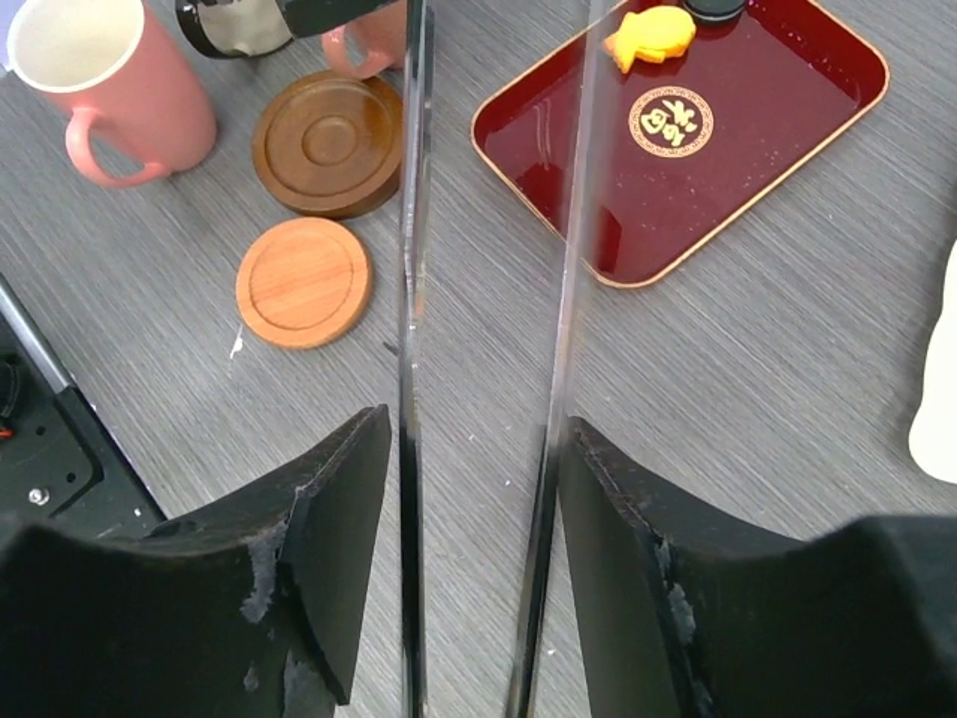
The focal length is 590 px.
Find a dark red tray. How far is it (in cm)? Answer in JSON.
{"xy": [775, 81], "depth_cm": 39.4}
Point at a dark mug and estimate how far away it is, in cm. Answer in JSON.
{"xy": [225, 29], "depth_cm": 39.6}
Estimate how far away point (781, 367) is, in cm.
34.7
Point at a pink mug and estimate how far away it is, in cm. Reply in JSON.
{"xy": [157, 126], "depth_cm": 36.8}
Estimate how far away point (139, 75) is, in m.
0.335
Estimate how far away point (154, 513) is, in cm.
36.0
